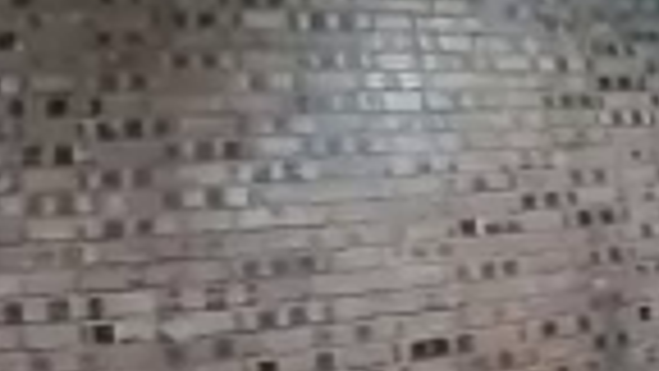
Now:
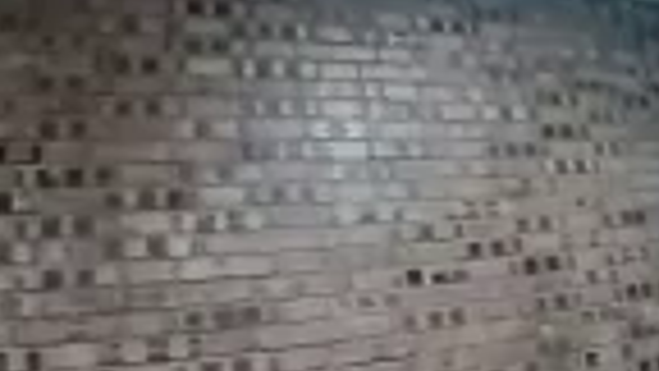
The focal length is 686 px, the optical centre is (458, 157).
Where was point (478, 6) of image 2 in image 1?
out of view
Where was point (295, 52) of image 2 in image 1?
[349, 4]
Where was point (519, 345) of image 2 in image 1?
[571, 298]
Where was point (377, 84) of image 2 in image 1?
[431, 35]
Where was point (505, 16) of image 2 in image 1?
out of view
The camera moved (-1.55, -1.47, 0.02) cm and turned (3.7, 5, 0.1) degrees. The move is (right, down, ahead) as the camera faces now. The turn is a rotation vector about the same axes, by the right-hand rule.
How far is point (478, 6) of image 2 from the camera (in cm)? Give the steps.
Same point in image 1: out of view, so can't triangulate
Estimated depth ≈ 227.5 cm
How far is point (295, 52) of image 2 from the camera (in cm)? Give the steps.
Same point in image 1: (349, 4)
Lens distortion: small
Without the rotation = (349, 4) rotated by (-3.7, -5, -0.1) degrees = (288, 48)
Parallax in x = 288 − 295 = -7 px, too small to triangulate
Estimated depth ≈ 190.6 cm
